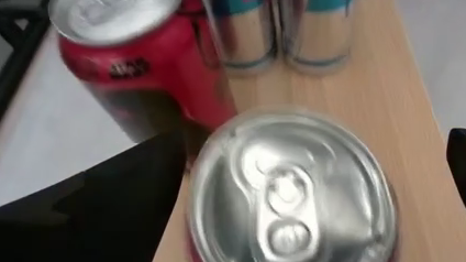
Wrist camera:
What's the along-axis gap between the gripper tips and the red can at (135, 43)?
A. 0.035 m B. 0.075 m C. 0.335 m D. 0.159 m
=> A. 0.035 m
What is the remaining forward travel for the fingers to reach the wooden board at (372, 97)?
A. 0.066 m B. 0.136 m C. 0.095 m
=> B. 0.136 m
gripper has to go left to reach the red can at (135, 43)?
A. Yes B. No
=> A. Yes
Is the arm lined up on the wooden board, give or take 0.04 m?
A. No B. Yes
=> A. No
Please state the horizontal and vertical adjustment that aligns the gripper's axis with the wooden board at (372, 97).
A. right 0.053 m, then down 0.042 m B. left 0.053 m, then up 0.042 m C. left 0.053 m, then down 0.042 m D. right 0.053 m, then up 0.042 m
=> A. right 0.053 m, then down 0.042 m
